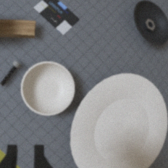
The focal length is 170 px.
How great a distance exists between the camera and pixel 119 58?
35.7 cm

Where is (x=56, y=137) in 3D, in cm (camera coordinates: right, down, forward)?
(-5.1, 10.5, 31.3)

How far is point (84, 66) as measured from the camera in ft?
1.09

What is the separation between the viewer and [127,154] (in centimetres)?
35.4

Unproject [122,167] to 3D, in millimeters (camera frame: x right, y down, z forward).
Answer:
(99, 186, 345)

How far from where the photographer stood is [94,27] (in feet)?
1.13

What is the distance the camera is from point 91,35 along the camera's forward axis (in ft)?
1.12

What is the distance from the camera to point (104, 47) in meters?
0.35

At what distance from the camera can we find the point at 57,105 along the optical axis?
0.993 feet

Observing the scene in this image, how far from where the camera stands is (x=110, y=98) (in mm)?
339
